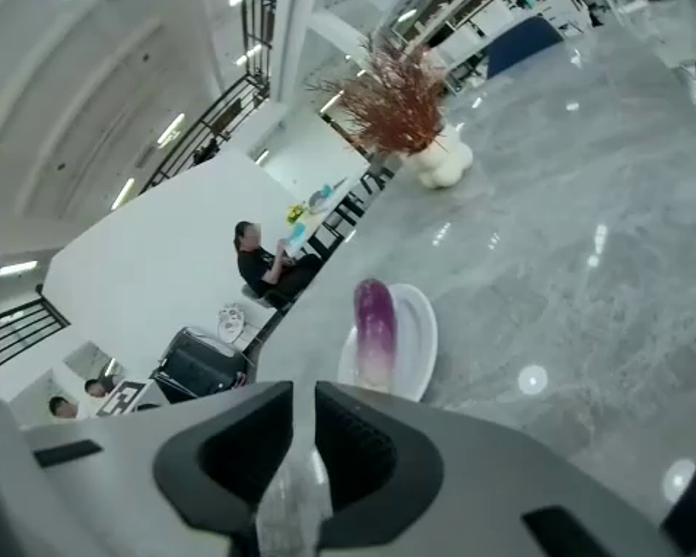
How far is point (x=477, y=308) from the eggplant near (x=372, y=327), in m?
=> 0.104 m.
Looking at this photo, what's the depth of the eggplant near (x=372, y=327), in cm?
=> 23.1 cm.
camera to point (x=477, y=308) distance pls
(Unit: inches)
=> 7.8 in.
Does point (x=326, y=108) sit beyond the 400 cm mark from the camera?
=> Yes.
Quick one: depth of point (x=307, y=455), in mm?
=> 211 mm.
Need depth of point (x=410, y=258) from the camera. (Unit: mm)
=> 334 mm.
